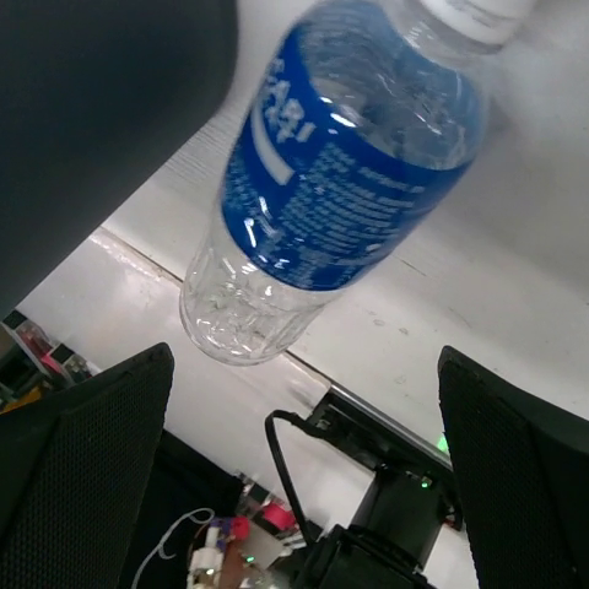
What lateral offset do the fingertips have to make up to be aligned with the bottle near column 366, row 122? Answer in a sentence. The left/right gap between the gripper fingers and the bottle near column 366, row 122 measures 0.016 m to the right.
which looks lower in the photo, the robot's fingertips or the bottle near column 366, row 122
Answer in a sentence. In the photo, the robot's fingertips appear lower than the bottle near column 366, row 122.
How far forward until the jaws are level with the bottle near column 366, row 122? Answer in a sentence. The fingertips would come level with the bottle near column 366, row 122 after a forward move of 0.021 m.
